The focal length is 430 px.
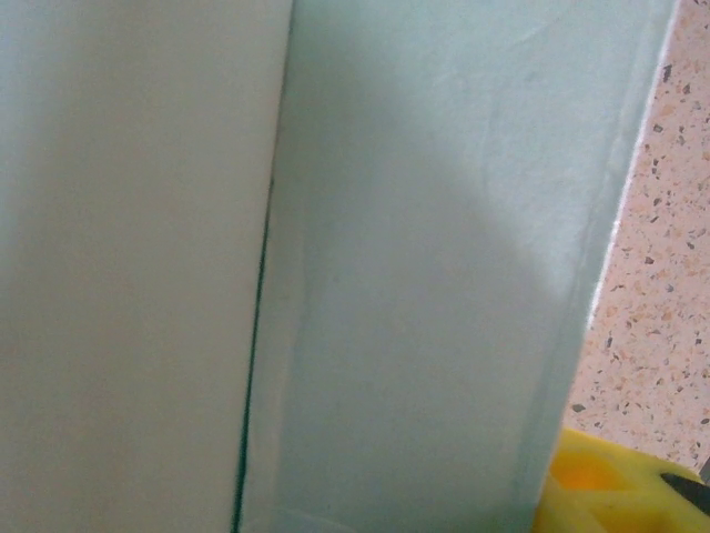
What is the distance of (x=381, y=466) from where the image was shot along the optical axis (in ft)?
0.200

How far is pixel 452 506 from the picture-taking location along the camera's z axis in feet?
0.198

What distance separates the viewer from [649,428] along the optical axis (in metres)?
0.171

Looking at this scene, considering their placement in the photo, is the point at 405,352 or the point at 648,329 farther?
the point at 648,329

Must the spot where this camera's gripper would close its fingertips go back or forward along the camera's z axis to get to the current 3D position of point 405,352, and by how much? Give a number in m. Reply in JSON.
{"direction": "back", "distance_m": 0.035}

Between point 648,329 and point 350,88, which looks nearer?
point 350,88

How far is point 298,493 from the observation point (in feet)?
0.206

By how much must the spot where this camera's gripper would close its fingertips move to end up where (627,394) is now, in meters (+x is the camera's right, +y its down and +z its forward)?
(0.105, 0.016, 0.074)

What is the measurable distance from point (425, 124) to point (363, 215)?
14 millimetres

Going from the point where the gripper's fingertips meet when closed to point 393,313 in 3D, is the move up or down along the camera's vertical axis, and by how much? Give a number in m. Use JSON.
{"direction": "up", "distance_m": 0.028}

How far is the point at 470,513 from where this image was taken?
60 mm

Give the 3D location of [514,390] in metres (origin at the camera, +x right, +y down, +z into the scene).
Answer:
(0.021, 0.017, 0.058)

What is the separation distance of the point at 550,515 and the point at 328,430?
30 mm

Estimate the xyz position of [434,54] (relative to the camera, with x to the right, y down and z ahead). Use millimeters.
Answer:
(10, -26, 52)

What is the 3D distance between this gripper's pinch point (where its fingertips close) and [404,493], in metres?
0.032

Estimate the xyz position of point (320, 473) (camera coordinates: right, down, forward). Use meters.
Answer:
(-0.005, 0.030, 0.062)

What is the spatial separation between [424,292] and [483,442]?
2.2cm

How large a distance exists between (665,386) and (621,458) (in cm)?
13.1

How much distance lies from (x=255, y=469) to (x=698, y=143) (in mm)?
176

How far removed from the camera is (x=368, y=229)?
0.056 meters

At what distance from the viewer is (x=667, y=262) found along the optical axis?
157mm

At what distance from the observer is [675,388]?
0.168 meters

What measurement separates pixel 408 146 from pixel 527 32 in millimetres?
19

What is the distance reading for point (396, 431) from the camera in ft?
0.197

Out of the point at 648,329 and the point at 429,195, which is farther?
the point at 648,329
